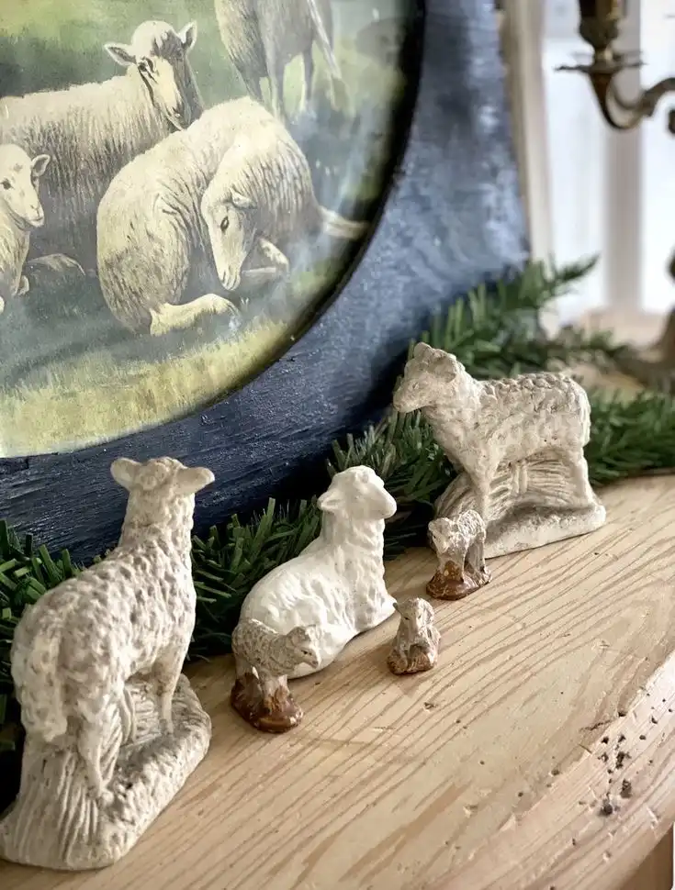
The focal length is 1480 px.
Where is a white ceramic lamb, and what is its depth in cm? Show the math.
Pixel: (333, 571)
Endpoints: (289, 675), (377, 475)
Span in the image = √((377 − 289)² + (675 − 475)²) = 219 px
Real span ≈ 7.3 cm
Depth = focal length × real span ÷ span in the image = 1480 × 7.3 ÷ 219 = 49.3 cm
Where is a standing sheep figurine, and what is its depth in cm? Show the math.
Pixel: (507, 450)
Endpoints: (415, 347), (584, 532)
Span in the image = √((584 − 415)² + (532 − 347)²) = 251 px
Real span ≈ 9.2 cm
Depth = focal length × real span ÷ span in the image = 1480 × 9.2 ÷ 251 = 54.2 cm
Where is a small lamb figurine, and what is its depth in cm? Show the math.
Pixel: (269, 673)
Endpoints: (264, 731), (273, 630)
Span in the image = √((273 − 264)² + (731 − 630)²) = 101 px
Real span ≈ 3.2 cm
Depth = focal length × real span ÷ span in the image = 1480 × 3.2 ÷ 101 = 46.9 cm
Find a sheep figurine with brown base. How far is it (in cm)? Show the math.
Pixel: (414, 639)
Endpoints: (410, 673), (420, 597)
Span in the image = √((420 − 410)² + (673 − 597)²) = 77 px
Real span ≈ 2.5 cm
Depth = focal length × real span ÷ span in the image = 1480 × 2.5 ÷ 77 = 48.1 cm
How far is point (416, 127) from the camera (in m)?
0.603
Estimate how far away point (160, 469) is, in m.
0.444
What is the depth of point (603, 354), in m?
0.689
